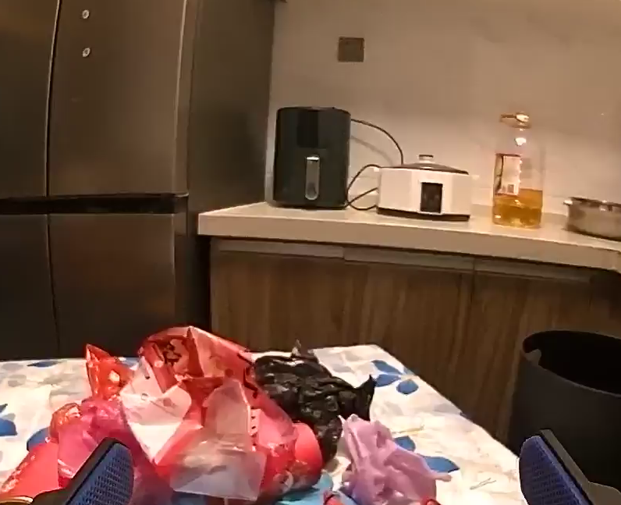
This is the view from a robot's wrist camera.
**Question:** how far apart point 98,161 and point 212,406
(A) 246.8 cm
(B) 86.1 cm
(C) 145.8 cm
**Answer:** (B)

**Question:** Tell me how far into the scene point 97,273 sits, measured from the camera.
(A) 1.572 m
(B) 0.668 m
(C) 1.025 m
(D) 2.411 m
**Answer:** (C)

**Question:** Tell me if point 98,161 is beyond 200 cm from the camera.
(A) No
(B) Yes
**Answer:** (A)

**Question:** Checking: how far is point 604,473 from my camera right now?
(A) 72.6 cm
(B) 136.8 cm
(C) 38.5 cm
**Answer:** (C)

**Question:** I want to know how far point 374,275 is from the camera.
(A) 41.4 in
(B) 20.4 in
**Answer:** (A)

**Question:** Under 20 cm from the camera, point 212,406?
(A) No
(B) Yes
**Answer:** (A)

